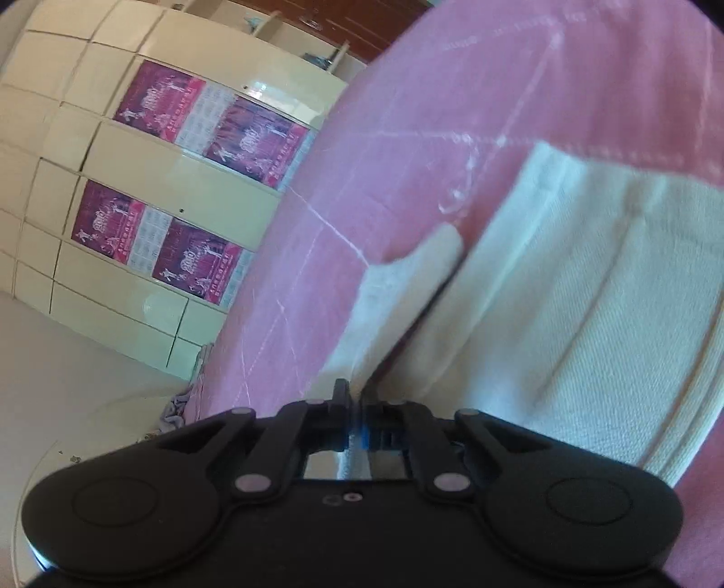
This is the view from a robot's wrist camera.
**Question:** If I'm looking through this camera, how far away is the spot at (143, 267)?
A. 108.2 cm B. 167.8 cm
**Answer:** B.

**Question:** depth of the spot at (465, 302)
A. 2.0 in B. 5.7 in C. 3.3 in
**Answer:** B.

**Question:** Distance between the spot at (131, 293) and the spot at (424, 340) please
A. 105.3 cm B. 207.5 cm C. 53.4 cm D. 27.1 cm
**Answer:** B.

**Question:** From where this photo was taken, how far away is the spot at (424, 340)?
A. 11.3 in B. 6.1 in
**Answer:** B.

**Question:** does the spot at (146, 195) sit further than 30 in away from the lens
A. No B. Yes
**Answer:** B.

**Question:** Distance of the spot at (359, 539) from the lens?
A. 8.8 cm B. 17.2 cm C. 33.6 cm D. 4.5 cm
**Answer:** D.

